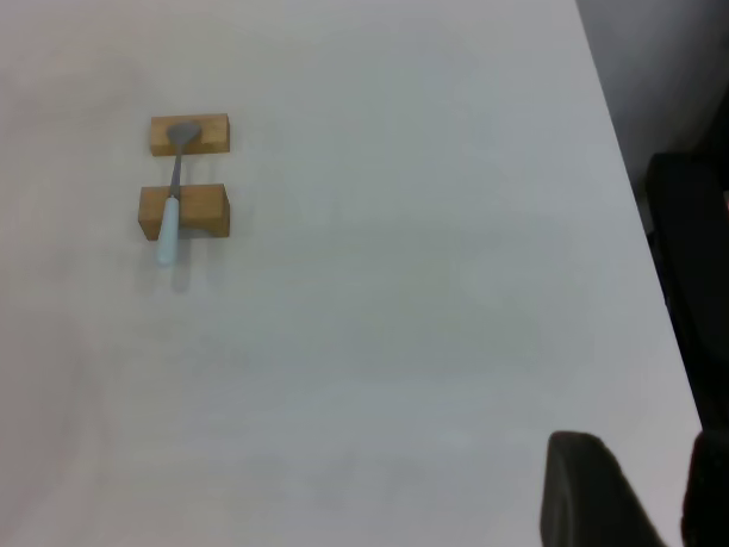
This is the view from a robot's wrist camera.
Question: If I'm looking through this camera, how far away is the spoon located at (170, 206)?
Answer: 50.3 cm

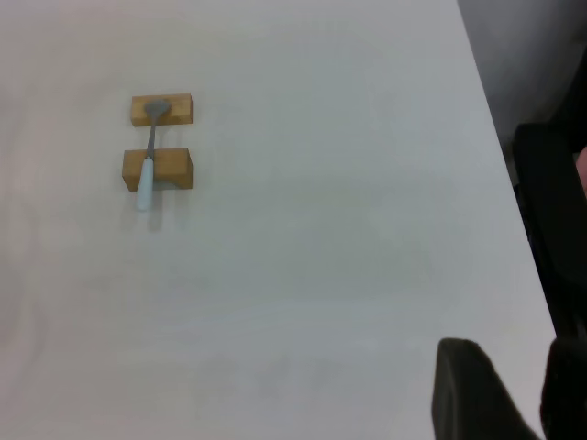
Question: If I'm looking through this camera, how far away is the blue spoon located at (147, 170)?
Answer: 50.2 cm

